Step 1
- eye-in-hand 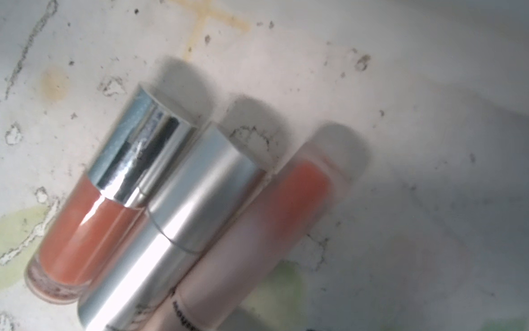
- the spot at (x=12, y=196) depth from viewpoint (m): 0.114
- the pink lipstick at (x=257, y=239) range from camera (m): 0.092
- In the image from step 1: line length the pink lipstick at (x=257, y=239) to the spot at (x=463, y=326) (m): 0.073
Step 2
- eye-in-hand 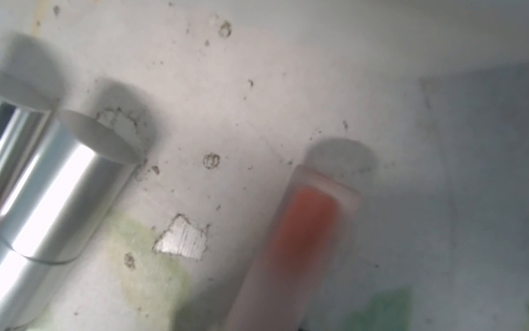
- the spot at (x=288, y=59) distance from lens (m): 0.090
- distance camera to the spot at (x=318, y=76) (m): 0.091
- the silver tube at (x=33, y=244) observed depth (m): 0.071
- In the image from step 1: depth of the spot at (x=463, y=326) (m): 0.106
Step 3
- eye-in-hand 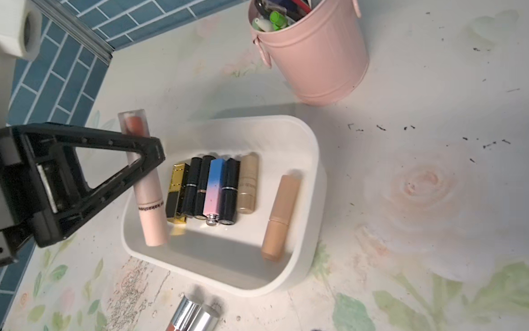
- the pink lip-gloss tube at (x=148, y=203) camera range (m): 0.211
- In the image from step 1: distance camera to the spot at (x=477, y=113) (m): 0.102
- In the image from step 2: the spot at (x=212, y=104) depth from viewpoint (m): 0.090
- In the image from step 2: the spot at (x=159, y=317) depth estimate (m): 0.095
